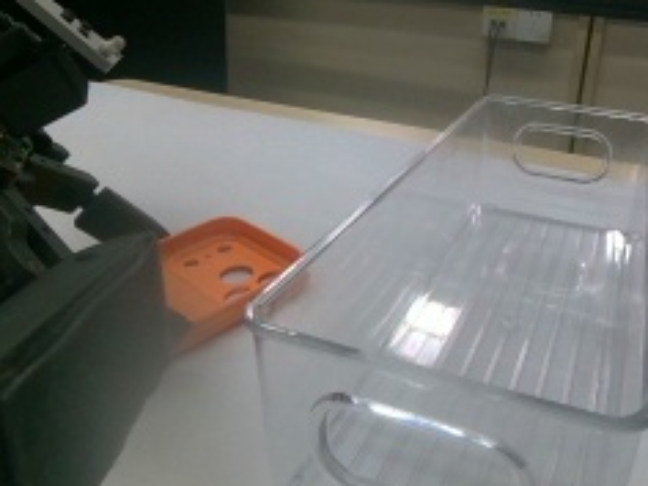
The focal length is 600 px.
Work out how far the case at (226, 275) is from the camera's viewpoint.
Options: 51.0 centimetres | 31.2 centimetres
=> 31.2 centimetres
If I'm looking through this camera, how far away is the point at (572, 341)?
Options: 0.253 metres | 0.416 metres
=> 0.253 metres
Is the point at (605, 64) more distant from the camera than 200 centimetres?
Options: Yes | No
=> No
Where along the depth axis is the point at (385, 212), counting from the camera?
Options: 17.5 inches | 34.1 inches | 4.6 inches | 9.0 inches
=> 9.0 inches
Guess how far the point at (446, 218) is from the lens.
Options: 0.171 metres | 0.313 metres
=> 0.313 metres
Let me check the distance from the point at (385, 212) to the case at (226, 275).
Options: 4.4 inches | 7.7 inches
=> 4.4 inches
